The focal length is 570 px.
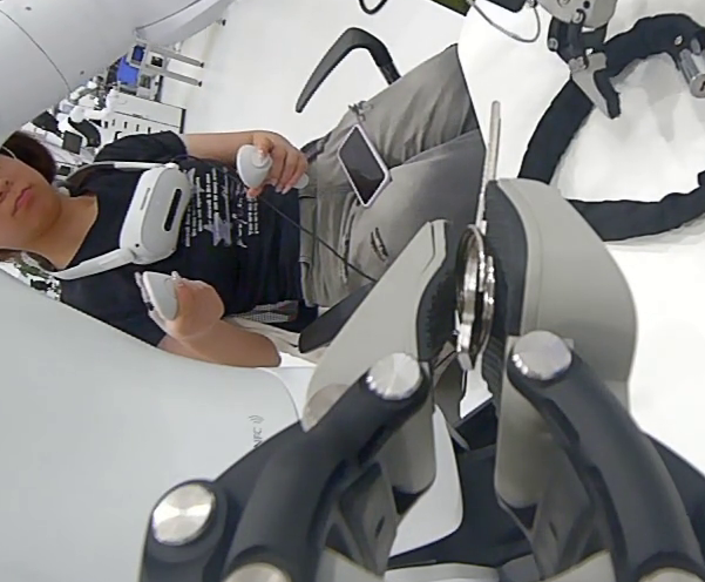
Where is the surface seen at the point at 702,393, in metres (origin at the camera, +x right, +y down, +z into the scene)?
(0.228, 0.073, 0.342)

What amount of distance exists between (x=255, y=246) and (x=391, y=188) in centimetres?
25.5

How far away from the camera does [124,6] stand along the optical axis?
47.9 centimetres

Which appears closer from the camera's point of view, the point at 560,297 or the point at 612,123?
the point at 560,297

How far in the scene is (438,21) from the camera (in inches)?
78.95

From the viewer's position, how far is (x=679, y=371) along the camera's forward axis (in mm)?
359

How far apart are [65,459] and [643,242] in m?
0.406

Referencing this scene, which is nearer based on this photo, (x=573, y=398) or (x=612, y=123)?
(x=573, y=398)

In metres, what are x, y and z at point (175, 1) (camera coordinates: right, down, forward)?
(-0.150, -0.240, 0.483)

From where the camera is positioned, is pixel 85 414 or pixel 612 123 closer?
pixel 85 414

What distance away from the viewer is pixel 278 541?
2.83 inches

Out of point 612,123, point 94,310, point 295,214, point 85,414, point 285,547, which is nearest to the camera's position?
point 285,547

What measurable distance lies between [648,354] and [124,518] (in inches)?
14.18

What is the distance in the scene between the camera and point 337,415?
8.7 cm

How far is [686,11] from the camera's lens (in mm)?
372

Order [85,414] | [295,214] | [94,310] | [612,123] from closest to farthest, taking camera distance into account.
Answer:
[85,414]
[612,123]
[94,310]
[295,214]

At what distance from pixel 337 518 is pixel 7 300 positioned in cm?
38.8

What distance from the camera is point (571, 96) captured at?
0.462 meters

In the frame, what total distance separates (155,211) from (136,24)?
432mm

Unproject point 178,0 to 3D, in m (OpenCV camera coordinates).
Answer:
(-0.148, -0.242, 0.484)

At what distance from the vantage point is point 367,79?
2.317 metres

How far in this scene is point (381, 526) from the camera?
9.1 centimetres

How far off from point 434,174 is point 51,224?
0.565m
